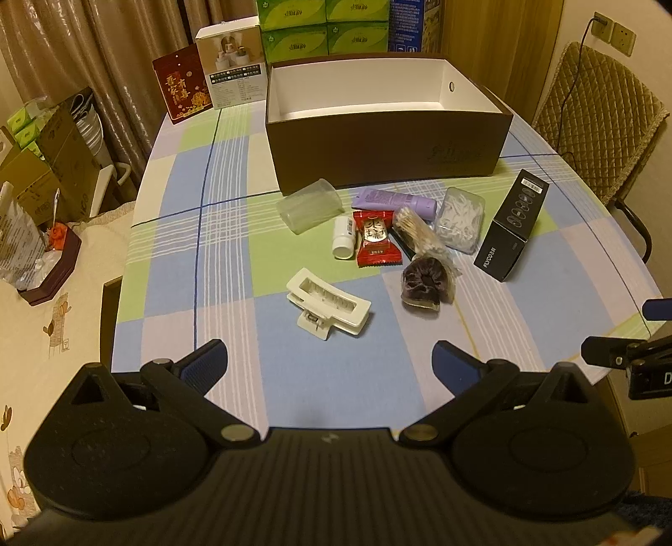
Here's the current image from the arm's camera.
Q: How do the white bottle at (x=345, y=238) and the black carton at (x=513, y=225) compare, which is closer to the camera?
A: The black carton
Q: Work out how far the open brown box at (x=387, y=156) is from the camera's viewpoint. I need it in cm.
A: 36.6 centimetres
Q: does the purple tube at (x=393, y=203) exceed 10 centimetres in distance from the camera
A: Yep
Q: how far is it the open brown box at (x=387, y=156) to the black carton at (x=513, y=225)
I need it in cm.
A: 17.4 centimetres
